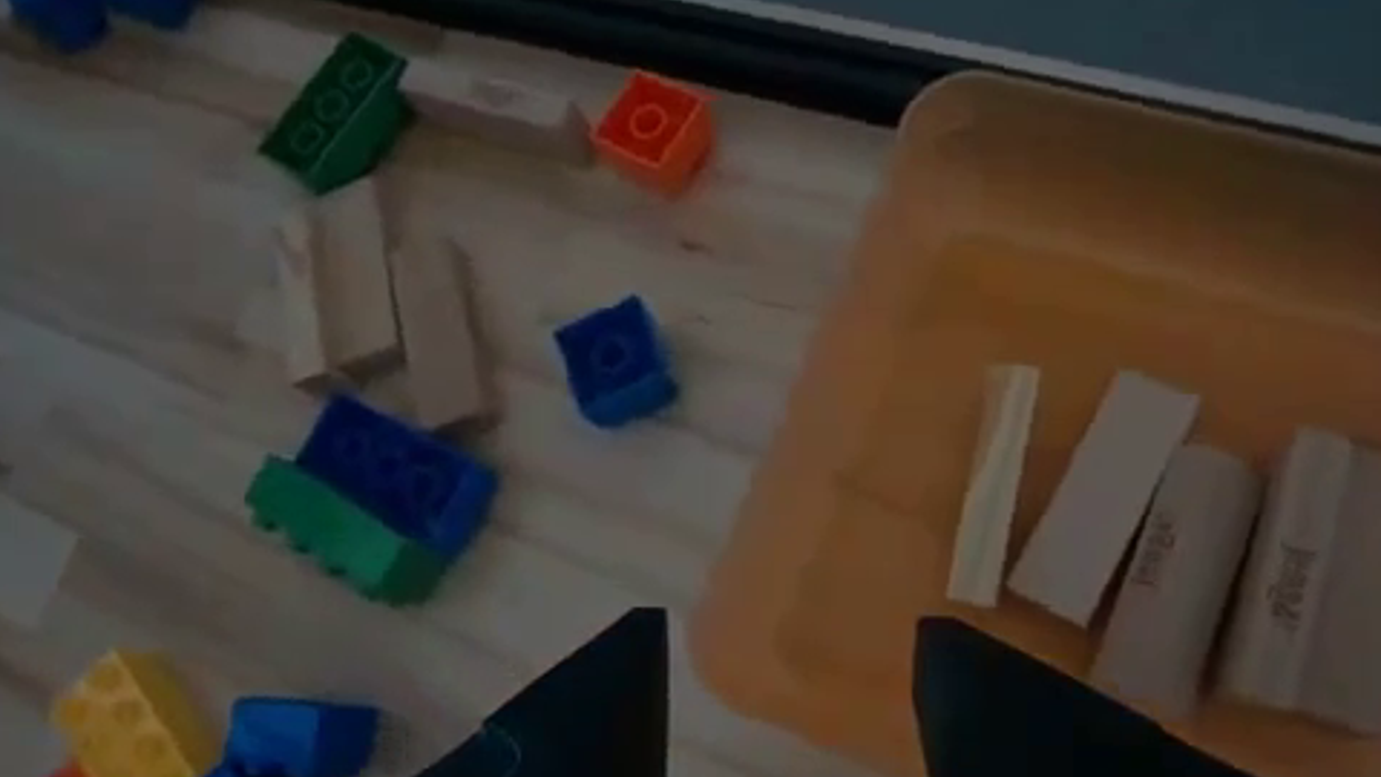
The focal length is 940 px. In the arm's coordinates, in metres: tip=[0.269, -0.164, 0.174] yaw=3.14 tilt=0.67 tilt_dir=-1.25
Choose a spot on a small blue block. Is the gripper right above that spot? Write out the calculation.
Small blue block: pixel (620, 369)
Spot straight below the gripper: (901, 706)
Error right in the image ≈ -0.083 m
Error up in the image ≈ 0.109 m
Image right, in the arm's axes = (cos(yaw), sin(yaw)) = (cos(3.14), sin(3.14)) = (-1.000, 0.002)
Image up, in the arm's axes = (-sin(yaw), cos(yaw)) = (-0.002, -1.000)
Move = error right × image right + error up × image up = -0.083 × (-1.000, 0.002) + 0.109 × (-0.002, -1.000) = (0.083, -0.109) m
New position = tip + move = (0.269, -0.164) + (0.083, -0.109) = (0.352, -0.273) m
Distance to move = √(0.083² + (-0.109)²) = 0.137 m
Lined up (within 0.02 m)? 0.137 ≥ 0.02, so no
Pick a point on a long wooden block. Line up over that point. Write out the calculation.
Long wooden block: pixel (1071, 553)
Spot straight below the gripper: (901, 706)
Error right in the image ≈ 0.051 m
Error up in the image ≈ 0.041 m
Image right, in the arm's axes = (cos(yaw), sin(yaw)) = (cos(3.14), sin(3.14)) = (-1.000, 0.002)
Image up, in the arm's axes = (-sin(yaw), cos(yaw)) = (-0.002, -1.000)
Move = error right × image right + error up × image up = 0.051 × (-1.000, 0.002) + 0.041 × (-0.002, -1.000) = (-0.051, -0.041) m
New position = tip + move = (0.269, -0.164) + (-0.051, -0.041) = (0.218, -0.205) m
Distance to move = √((-0.051)² + (-0.041)²) = 0.065 m
Lined up before moving (within 0.02 m)? 0.065 ≥ 0.02, so no
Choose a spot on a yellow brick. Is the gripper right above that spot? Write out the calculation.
Yellow brick: pixel (125, 715)
Spot straight below the gripper: (901, 706)
Error right in the image ≈ -0.259 m
Error up in the image ≈ -0.001 m
Image right, in the arm's axes = (cos(yaw), sin(yaw)) = (cos(3.14), sin(3.14)) = (-1.000, 0.002)
Image up, in the arm's axes = (-sin(yaw), cos(yaw)) = (-0.002, -1.000)
Move = error right × image right + error up × image up = -0.259 × (-1.000, 0.002) + (-0.001) × (-0.002, -1.000) = (0.259, 0.000) m
New position = tip + move = (0.269, -0.164) + (0.259, 0.000) = (0.528, -0.164) m
Distance to move = √(0.259² + 0.000²) = 0.259 m
Lined up (within 0.02 m)? 0.259 ≥ 0.02, so no
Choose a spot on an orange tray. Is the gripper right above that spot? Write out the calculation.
Orange tray: pixel (1379, 297)
Spot straight below the gripper: (901, 706)
Error right in the image ≈ 0.145 m
Error up in the image ≈ 0.113 m
Image right, in the arm's axes = (cos(yaw), sin(yaw)) = (cos(3.14), sin(3.14)) = (-1.000, 0.002)
Image up, in the arm's axes = (-sin(yaw), cos(yaw)) = (-0.002, -1.000)
Move = error right × image right + error up × image up = 0.145 × (-1.000, 0.002) + 0.113 × (-0.002, -1.000) = (-0.145, -0.113) m
New position = tip + move = (0.269, -0.164) + (-0.145, -0.113) = (0.124, -0.277) m
Distance to move = √((-0.145)² + (-0.113)²) = 0.184 m
Lined up (within 0.02 m)? 0.184 ≥ 0.02, so no
